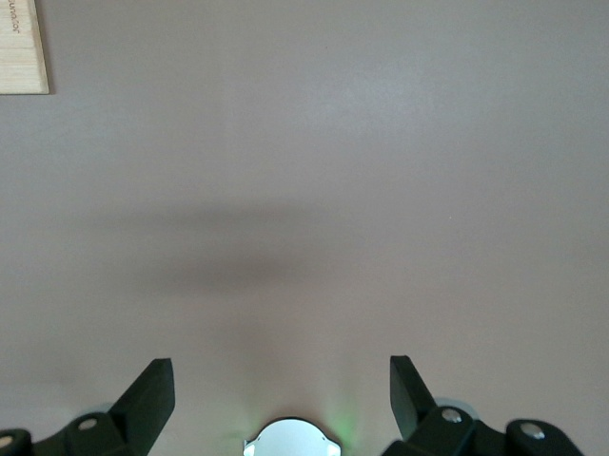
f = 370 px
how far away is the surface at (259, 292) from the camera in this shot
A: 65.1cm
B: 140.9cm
A
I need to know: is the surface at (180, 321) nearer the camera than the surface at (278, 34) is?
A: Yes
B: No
B
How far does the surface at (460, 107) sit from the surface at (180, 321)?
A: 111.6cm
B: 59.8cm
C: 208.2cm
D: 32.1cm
B
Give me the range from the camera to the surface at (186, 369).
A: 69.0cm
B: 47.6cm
A
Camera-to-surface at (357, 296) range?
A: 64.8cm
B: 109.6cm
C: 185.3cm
A
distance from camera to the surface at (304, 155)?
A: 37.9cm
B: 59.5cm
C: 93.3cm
B
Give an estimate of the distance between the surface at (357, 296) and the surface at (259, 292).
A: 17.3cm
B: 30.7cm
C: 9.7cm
A
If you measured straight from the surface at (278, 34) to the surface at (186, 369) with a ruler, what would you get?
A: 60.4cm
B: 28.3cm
A
